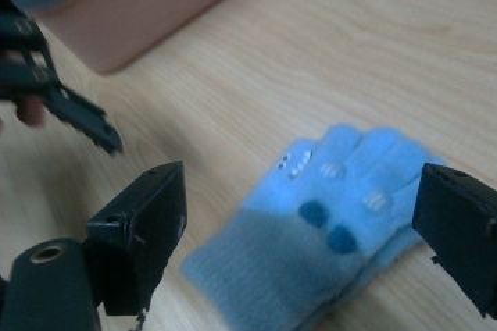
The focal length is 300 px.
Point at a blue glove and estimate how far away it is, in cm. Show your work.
Position in the image: (324, 235)
Endpoints: (218, 309), (415, 142)
Size in pixels = √((415 - 218)² + (309 - 142)²) = 258 px
True size ≈ 13.2 cm
Depth = focal length × true size / size in pixels = 300 × 13.2 / 258 = 15.3 cm
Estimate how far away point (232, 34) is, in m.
0.29
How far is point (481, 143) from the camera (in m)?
0.17
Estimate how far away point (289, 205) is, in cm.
15.5
